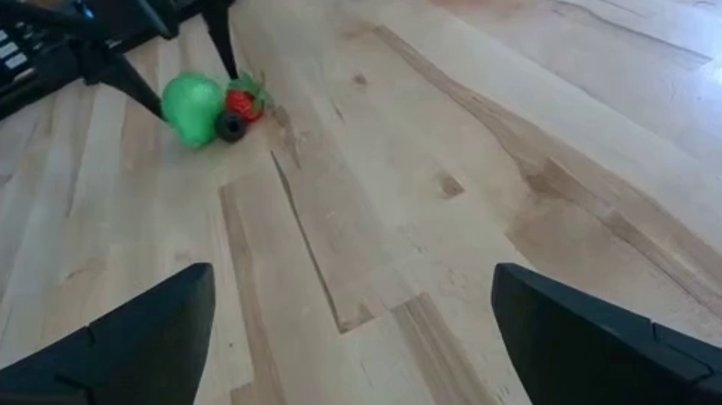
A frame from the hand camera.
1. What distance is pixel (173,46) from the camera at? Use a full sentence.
The depth of pixel (173,46) is 587 millimetres.
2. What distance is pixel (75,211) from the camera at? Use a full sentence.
The depth of pixel (75,211) is 384 millimetres.
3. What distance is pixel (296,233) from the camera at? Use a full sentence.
The depth of pixel (296,233) is 279 millimetres.
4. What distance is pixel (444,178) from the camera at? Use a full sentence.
The depth of pixel (444,178) is 270 millimetres.
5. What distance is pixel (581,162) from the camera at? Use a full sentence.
The depth of pixel (581,162) is 247 millimetres.
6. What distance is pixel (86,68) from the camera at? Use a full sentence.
The depth of pixel (86,68) is 343 millimetres.
